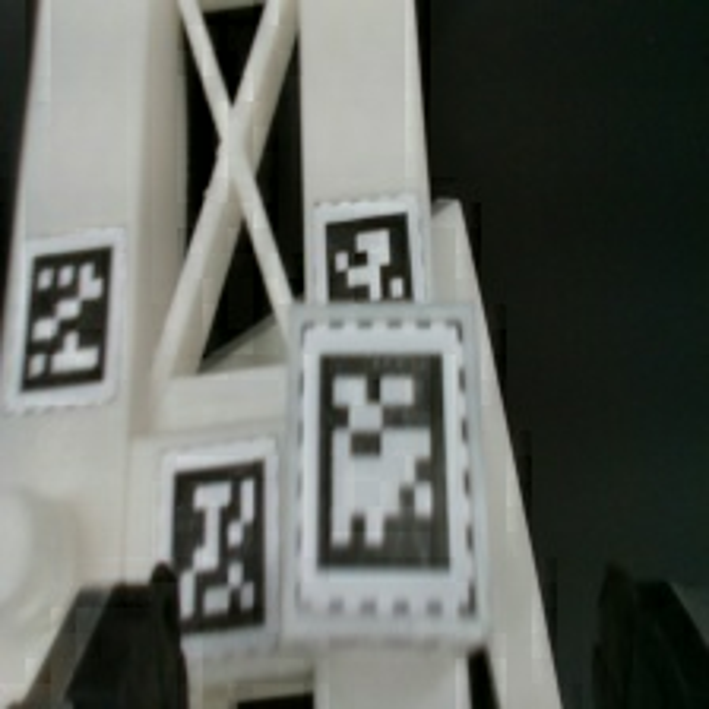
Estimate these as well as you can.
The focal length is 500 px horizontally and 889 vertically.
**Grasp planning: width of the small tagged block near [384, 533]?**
2.7cm.

